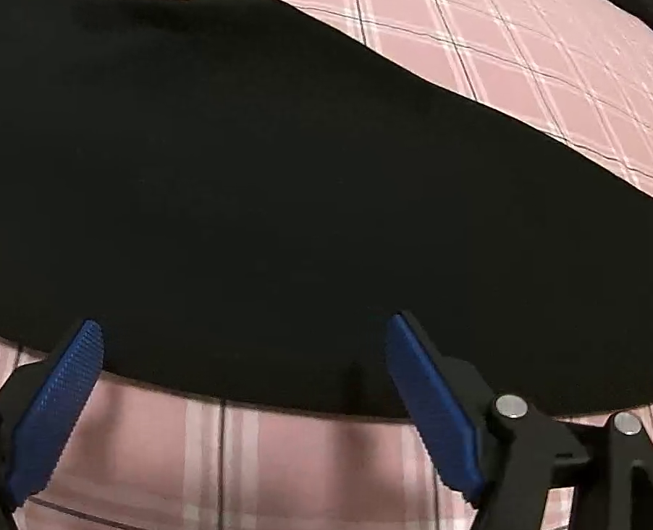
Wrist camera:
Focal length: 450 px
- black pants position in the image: column 187, row 176
